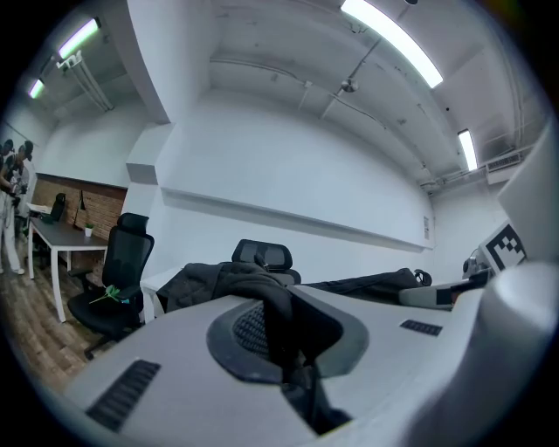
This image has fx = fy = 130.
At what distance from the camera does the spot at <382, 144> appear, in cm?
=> 170.7 centimetres
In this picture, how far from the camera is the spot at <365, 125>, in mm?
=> 1496 millimetres
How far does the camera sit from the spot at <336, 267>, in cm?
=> 147.0 centimetres
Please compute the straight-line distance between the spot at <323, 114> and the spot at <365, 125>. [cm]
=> 67.1 centimetres
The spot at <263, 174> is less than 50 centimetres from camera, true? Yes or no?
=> no
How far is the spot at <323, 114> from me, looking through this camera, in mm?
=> 1499 millimetres
